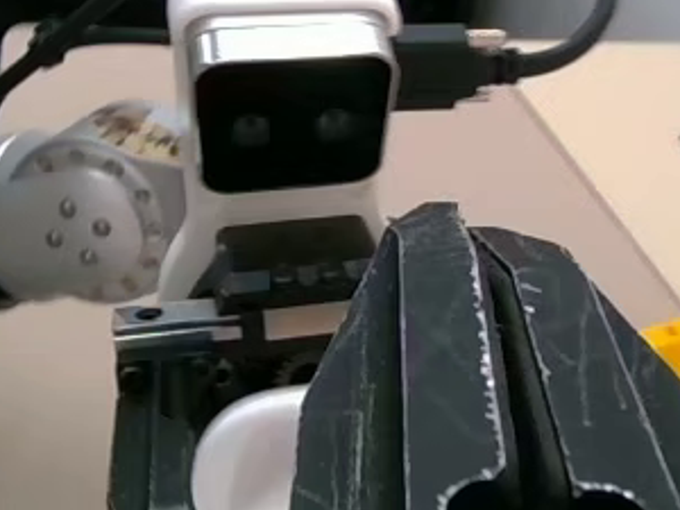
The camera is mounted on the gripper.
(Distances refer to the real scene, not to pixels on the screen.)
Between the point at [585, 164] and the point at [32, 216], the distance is 44.3 cm.
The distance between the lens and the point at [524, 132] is 65.3 cm.
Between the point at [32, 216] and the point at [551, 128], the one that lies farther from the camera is the point at [551, 128].
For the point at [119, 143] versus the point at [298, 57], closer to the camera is the point at [298, 57].
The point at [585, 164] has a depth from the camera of 62.8 cm.
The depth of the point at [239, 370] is 18.7 cm.
